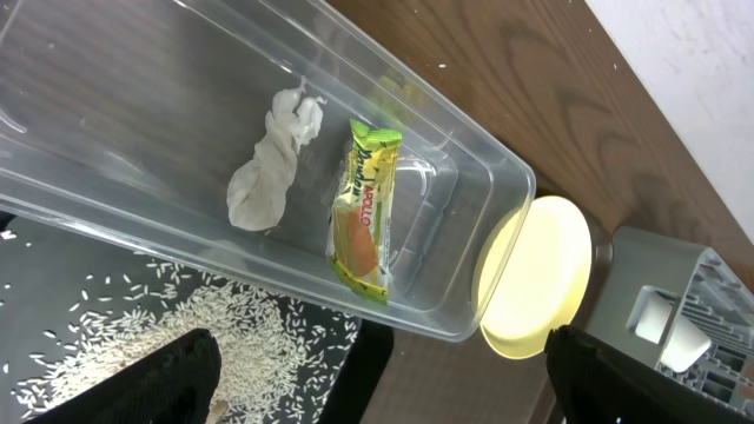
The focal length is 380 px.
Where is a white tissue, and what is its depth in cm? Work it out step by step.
Position in the image: (263, 178)
Edges: (243, 228), (304, 88)
Apparent span = √((304 - 243)² + (228 - 88)²) = 153 px
Actual span ≈ 10.1 cm
Depth = focal length · actual span / apparent span = 380 · 10.1 / 153 = 25.1 cm
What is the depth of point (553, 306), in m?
0.468
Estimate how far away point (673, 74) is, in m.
0.494
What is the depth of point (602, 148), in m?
0.478
